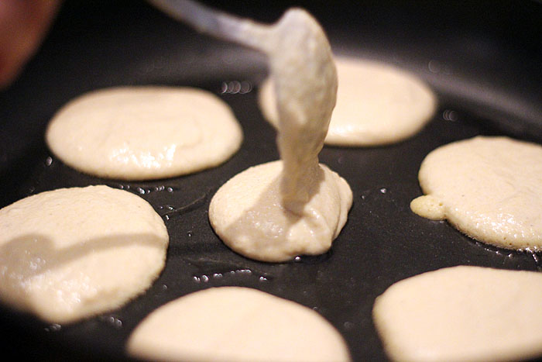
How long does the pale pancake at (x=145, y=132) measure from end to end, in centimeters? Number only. 7.5
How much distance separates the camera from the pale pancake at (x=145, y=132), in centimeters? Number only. 29.2
